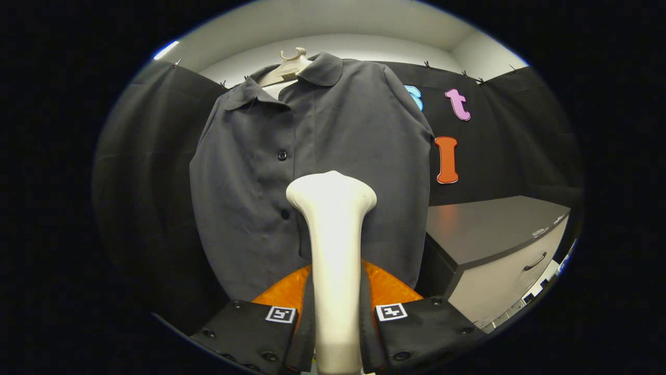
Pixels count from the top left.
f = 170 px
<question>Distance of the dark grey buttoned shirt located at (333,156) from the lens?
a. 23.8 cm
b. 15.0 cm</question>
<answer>a</answer>
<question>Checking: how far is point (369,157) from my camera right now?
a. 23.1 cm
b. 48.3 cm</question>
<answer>a</answer>
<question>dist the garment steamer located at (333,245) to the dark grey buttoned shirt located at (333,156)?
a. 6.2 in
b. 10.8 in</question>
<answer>a</answer>
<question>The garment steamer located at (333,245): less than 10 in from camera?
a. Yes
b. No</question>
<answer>a</answer>
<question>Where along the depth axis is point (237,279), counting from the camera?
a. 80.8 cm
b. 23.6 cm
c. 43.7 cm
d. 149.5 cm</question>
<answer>b</answer>
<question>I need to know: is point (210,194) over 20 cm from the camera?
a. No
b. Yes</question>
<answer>b</answer>
